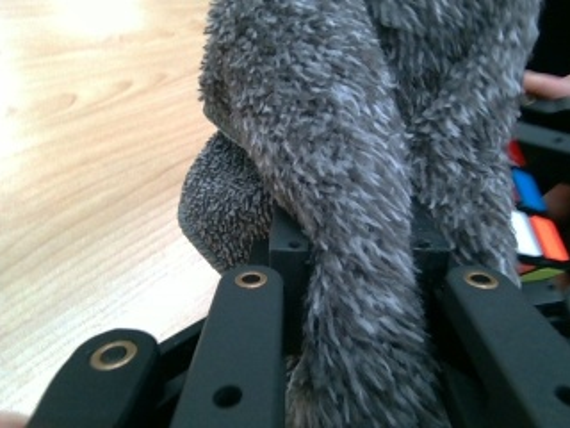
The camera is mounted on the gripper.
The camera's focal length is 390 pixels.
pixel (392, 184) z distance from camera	79 millimeters
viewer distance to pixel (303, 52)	87 millimeters
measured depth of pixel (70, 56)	325 millimeters
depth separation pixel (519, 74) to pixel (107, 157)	180 millimeters
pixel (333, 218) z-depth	78 millimeters
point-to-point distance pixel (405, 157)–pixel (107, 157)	238 millimeters
